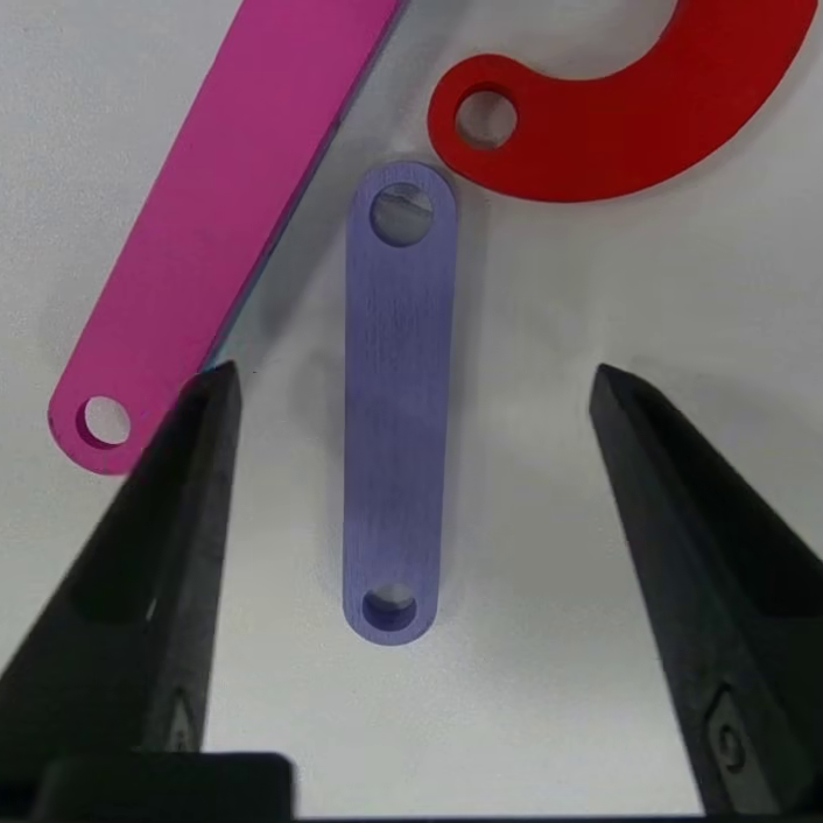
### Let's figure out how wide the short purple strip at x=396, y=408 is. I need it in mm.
18 mm

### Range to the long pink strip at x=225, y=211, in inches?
4.7 in

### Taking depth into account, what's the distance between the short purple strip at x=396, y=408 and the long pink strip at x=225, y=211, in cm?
4.4 cm

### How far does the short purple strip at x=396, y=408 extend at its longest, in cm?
8.9 cm

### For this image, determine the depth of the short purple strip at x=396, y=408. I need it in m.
0.132 m

